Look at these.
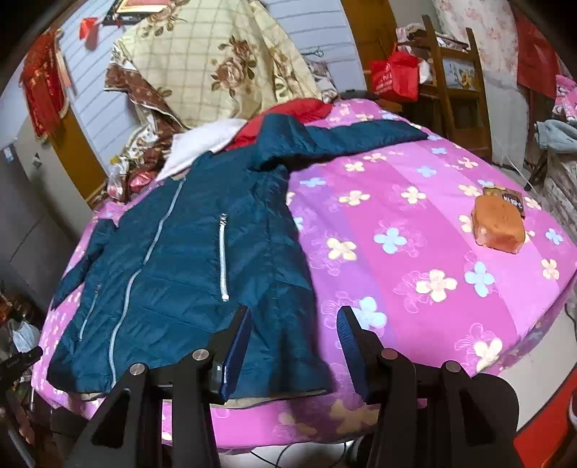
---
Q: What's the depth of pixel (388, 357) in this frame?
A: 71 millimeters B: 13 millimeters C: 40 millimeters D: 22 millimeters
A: A
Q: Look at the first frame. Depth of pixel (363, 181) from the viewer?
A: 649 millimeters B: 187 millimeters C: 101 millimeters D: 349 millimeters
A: D
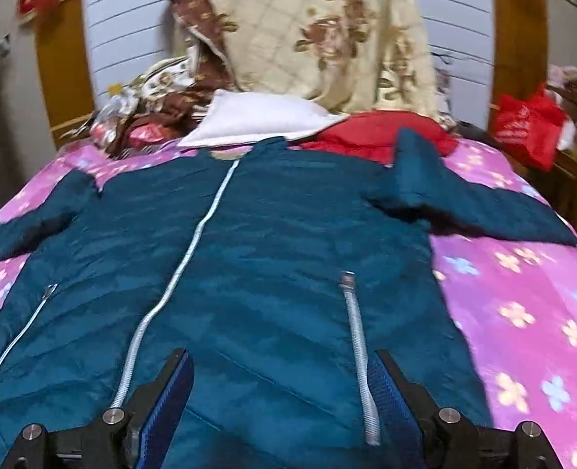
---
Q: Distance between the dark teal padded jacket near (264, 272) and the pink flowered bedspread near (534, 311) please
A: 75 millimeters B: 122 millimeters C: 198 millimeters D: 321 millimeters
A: D
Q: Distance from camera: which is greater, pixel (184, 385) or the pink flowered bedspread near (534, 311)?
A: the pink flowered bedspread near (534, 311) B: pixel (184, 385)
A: A
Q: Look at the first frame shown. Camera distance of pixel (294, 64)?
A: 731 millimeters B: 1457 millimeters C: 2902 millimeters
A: A
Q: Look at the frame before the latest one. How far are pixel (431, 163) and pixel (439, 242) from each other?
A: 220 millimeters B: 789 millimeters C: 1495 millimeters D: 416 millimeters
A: A
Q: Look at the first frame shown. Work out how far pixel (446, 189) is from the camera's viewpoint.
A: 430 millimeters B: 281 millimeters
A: B
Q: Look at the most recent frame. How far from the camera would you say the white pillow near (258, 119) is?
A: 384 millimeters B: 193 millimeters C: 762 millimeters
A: C
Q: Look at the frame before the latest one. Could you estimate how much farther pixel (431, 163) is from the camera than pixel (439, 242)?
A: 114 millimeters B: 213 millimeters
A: A
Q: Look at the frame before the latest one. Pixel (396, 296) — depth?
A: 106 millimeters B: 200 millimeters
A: B
